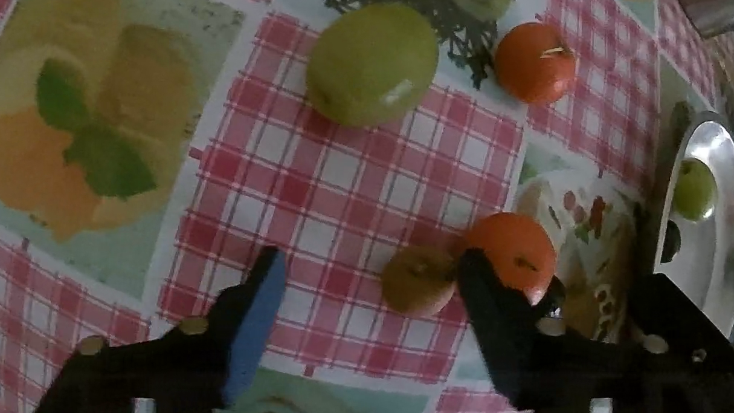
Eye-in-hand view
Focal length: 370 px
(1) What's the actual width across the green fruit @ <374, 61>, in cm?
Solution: 4.1 centimeters.
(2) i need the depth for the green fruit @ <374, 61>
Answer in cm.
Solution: 10.7 centimeters.
